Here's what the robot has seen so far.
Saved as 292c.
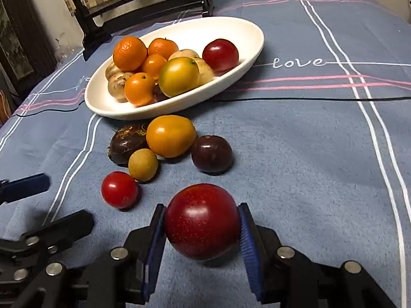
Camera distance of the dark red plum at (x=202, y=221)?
Roughly 0.097 meters from the viewpoint.
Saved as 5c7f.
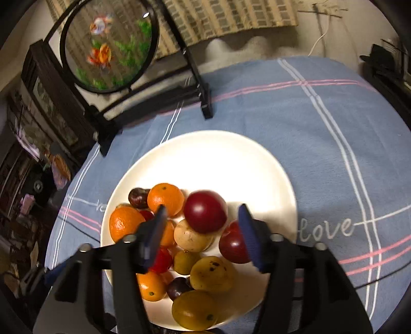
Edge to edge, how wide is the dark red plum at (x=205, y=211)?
I'd say 0.038 meters.
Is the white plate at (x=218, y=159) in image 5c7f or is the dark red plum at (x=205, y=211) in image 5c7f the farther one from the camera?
I think the white plate.
